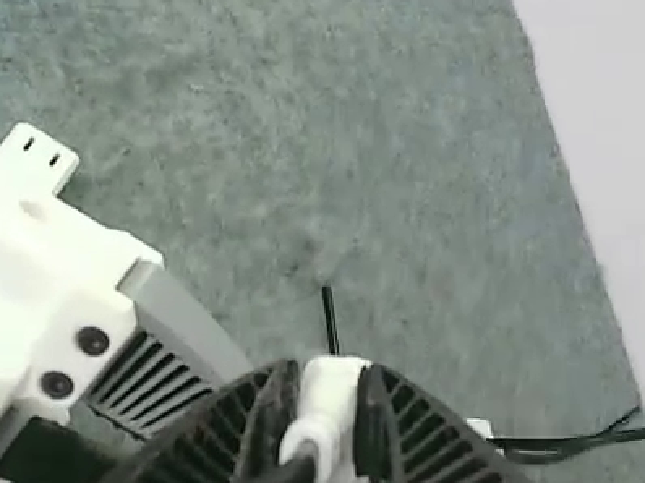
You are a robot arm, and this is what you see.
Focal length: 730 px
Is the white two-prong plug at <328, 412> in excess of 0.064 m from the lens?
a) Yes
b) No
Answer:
a) Yes
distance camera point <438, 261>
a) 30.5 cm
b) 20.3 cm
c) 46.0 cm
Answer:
c) 46.0 cm
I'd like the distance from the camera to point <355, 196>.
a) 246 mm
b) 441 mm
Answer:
b) 441 mm
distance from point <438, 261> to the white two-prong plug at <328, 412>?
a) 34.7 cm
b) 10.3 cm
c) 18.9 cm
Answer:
a) 34.7 cm
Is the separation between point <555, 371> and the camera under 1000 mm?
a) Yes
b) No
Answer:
a) Yes
